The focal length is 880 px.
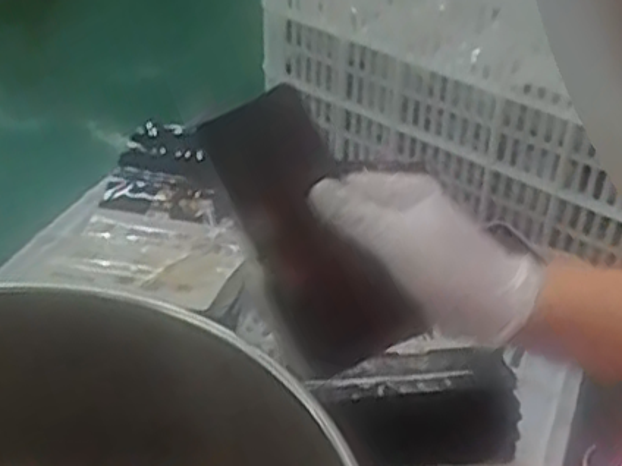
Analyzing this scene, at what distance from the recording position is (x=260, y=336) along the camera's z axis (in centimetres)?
84.6

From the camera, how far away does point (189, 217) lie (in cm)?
93.6

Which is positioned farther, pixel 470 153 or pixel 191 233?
pixel 470 153

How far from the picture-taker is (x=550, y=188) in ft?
3.194

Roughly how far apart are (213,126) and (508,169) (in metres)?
0.613

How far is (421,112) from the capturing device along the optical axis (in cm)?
104.8

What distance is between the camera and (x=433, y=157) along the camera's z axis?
105.9 centimetres

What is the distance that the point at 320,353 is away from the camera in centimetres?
50.3

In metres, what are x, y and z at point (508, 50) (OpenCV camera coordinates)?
(0.212, -0.196, 0.947)

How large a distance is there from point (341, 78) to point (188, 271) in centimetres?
39.1

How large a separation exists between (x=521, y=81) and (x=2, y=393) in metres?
0.608

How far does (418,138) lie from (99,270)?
0.432 meters

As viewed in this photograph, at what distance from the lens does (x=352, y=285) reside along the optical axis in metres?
0.488

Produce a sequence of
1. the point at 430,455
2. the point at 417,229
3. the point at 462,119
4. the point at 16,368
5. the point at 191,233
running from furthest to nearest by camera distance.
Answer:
the point at 462,119
the point at 191,233
the point at 16,368
the point at 430,455
the point at 417,229

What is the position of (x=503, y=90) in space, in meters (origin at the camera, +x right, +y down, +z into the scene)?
(0.208, -0.154, 0.952)

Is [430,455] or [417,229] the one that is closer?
[417,229]

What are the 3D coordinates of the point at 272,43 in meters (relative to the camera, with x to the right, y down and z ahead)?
(-0.049, -0.242, 1.120)

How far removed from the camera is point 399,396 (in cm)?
69.1

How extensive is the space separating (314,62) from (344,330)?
0.677 meters

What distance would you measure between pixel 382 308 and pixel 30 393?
425 millimetres

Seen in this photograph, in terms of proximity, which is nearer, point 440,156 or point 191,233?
point 191,233

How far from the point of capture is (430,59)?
1.016m

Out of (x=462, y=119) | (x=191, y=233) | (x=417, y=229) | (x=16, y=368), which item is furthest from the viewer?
(x=462, y=119)
